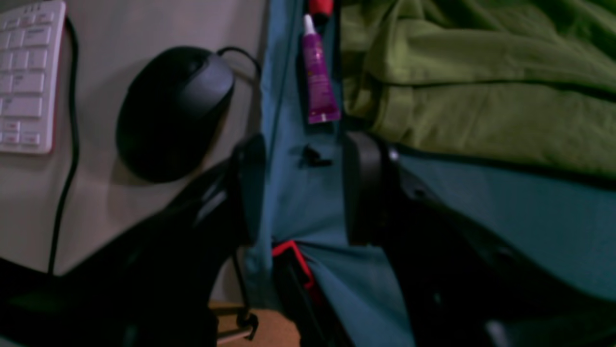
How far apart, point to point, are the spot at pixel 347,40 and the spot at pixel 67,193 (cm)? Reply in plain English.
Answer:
approx 25.9 centimeters
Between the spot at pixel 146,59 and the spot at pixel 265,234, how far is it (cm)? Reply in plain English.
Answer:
~17.5 centimeters
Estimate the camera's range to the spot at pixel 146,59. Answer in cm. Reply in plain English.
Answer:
Around 21.5 centimeters.
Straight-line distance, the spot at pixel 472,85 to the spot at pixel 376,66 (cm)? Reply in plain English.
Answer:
Approximately 8.6 centimeters.
